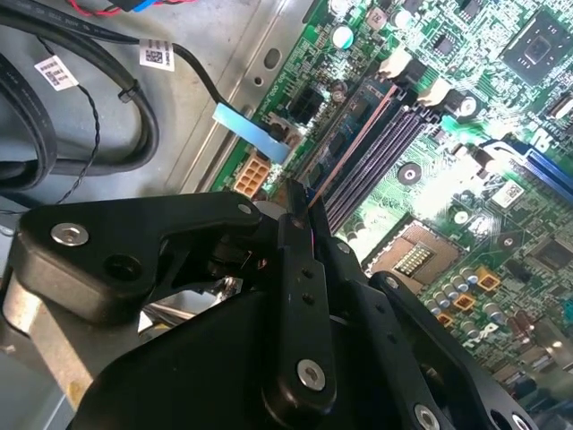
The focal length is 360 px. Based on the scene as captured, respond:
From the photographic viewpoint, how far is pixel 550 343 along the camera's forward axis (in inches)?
8.50

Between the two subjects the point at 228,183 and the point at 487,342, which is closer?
the point at 228,183

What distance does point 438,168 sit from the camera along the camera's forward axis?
0.175m

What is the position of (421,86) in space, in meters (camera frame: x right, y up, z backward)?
(0.054, 0.051, -0.141)

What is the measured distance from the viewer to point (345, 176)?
171mm

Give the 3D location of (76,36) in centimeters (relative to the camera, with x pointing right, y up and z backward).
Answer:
(-8.3, 7.0, -13.8)

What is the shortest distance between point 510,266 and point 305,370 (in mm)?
191

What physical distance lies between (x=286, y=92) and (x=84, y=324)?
124 mm

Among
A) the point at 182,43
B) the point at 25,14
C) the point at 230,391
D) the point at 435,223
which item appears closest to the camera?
the point at 230,391

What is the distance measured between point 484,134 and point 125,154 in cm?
17.9

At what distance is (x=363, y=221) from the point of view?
7.45 inches

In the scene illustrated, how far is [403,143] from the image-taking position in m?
0.163

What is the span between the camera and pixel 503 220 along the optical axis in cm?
19.0

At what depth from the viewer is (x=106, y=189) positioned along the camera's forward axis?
19.4 centimetres

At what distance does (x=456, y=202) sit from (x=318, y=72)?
0.324 ft

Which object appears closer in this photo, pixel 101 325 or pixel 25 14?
pixel 101 325

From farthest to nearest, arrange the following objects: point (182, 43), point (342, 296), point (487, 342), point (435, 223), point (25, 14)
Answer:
point (487, 342)
point (435, 223)
point (182, 43)
point (25, 14)
point (342, 296)

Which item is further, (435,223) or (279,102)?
(435,223)

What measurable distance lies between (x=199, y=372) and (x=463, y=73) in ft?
0.516

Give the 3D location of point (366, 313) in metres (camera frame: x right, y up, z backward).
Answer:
(0.020, -0.024, -0.086)

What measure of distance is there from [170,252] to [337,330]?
0.046m

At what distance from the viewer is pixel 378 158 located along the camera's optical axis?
6.53 inches

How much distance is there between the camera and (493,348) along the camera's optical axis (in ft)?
0.792
